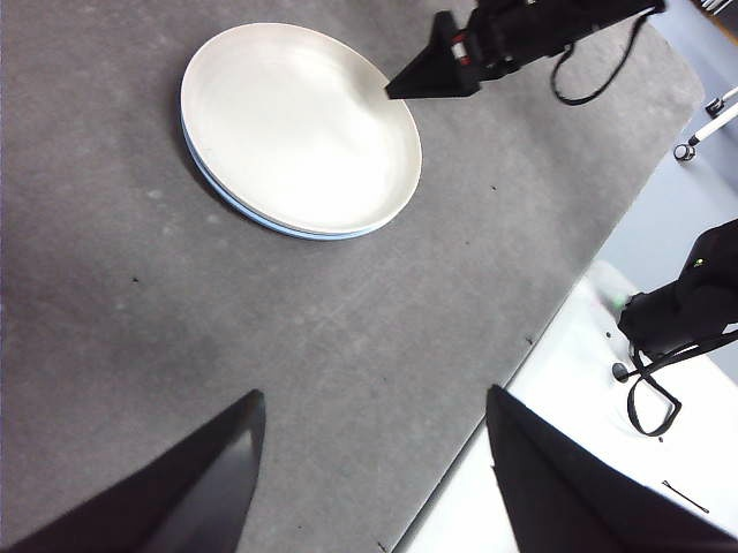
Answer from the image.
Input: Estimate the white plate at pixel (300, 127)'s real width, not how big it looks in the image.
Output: 205 mm
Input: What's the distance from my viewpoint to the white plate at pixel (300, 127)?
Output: 459 mm
